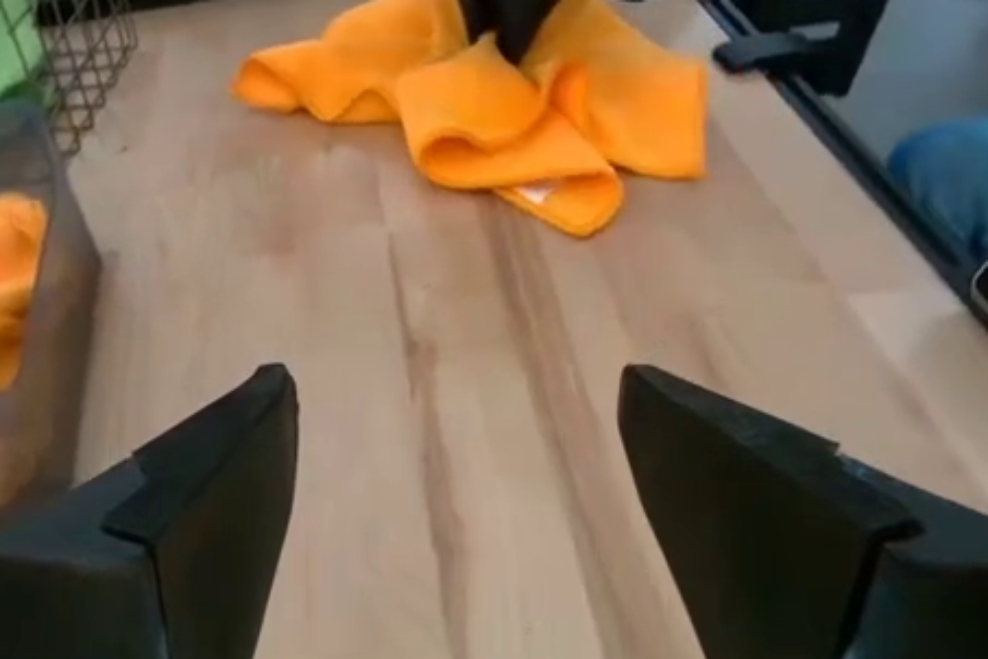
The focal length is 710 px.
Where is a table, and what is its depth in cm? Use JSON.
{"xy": [452, 498], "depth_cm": 25.9}
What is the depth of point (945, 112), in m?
1.631
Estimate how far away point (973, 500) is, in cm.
23.9
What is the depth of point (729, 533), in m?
0.078
